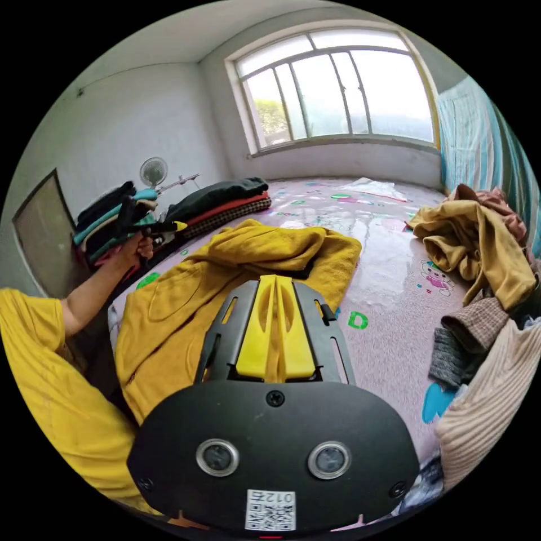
Depth of the spot at pixel 172,318 from the viewer?
1. 33.7 cm
2. 48.0 cm
Answer:
1.
Which has the larger depth value, the spot at pixel 267,205 or the spot at pixel 362,164?
1. the spot at pixel 267,205
2. the spot at pixel 362,164
Answer:
2.
How much distance separates the camera from the spot at pixel 342,280?
1. 32.0 cm
2. 58.5 cm
Answer:
1.
Please tell me the depth of the spot at pixel 315,172 as seen from the camera.
1. 164.5 cm
2. 603.0 cm
3. 315.0 cm
4. 1154.3 cm
Answer:
1.
I need the actual distance from the spot at pixel 362,164 to the spot at pixel 351,347, not the on-screen one.
1. 292.8 cm
2. 189.0 cm
3. 702.2 cm
4. 453.4 cm
Answer:
2.
Say the depth of the spot at pixel 351,347.
1. 43.6 cm
2. 23.5 cm
3. 12.7 cm
Answer:
2.
Please determine how far apart the spot at pixel 359,344 and the spot at pixel 315,172 are.
1. 201.2 cm
2. 43.7 cm
3. 93.8 cm
4. 20.4 cm
Answer:
1.
